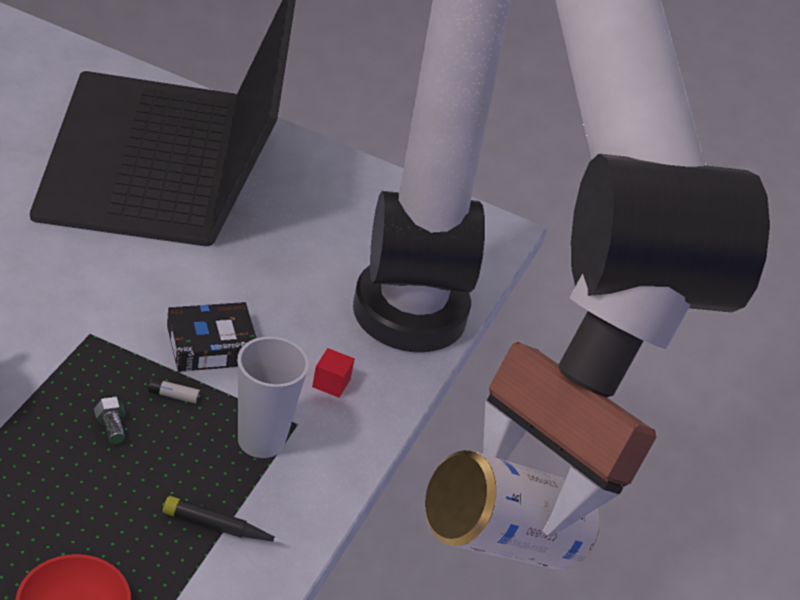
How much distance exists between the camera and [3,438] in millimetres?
1309

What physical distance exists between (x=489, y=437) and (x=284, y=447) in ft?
1.342

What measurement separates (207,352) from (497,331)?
4.616 ft

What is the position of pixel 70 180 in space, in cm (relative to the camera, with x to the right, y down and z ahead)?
(-38.6, -14.0, 159.8)

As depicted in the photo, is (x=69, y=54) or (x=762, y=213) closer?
(x=762, y=213)

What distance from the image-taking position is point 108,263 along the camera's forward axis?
1520mm

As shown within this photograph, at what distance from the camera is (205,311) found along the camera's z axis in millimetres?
1447

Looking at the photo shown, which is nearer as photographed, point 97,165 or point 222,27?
point 97,165

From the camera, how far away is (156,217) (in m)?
1.574

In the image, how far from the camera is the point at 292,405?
1303 millimetres

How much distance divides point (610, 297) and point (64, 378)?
2.207ft

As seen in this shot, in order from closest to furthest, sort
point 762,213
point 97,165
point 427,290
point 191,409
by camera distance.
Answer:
point 762,213, point 191,409, point 427,290, point 97,165

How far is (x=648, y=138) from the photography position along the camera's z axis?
3.066 ft

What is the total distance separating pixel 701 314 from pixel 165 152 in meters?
1.561

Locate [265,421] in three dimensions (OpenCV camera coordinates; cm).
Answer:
(-12.9, 11.6, 130.3)

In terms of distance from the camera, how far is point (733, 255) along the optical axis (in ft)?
2.951

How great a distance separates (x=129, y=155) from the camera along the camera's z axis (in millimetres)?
1651
